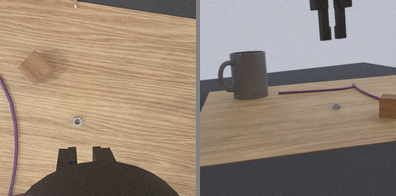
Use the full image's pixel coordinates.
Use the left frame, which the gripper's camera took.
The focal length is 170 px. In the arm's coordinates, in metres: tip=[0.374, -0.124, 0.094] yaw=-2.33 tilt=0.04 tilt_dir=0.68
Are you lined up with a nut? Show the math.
Nut: at (76, 123)
Where the gripper would land: (81, 116)
Offset right in the picture ~ -0.007 m
Offset up in the picture ~ -0.011 m
Picture right, in the arm's axes = (cos(yaw), sin(yaw)) = (cos(-2.33), sin(-2.33)) = (-0.688, -0.725)
Picture up, in the arm's axes = (-sin(yaw), cos(yaw)) = (0.725, -0.688)
Move = offset right * picture right + offset up * picture up = -0.007 * (-0.688, -0.725) + (-0.011) * (0.725, -0.688) = (-0.003, 0.013) m
Target = tip + move = (0.374, -0.124) + (-0.003, 0.013) = (0.371, -0.111) m
Distance to move = sqrt((-0.003)**2 + 0.013**2) = 0.013 m
Lined up (within 0.02 m)? 0.013 < 0.02, so yes
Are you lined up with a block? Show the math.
Block: at (35, 67)
Where the gripper would land: (81, 116)
Offset right in the picture ~ -0.058 m
Offset up in the picture ~ 0.072 m
Picture right, in the arm's axes = (cos(yaw), sin(yaw)) = (cos(-2.33), sin(-2.33)) = (-0.688, -0.725)
Picture up, in the arm's axes = (-sin(yaw), cos(yaw)) = (0.725, -0.688)
Move = offset right * picture right + offset up * picture up = -0.058 * (-0.688, -0.725) + 0.072 * (0.725, -0.688) = (0.092, -0.007) m
Target = tip + move = (0.374, -0.124) + (0.092, -0.007) = (0.466, -0.131) m
Distance to move = sqrt(0.092**2 + (-0.007)**2) = 0.092 m
Lined up (within 0.02 m)? 0.092 >= 0.02, so no
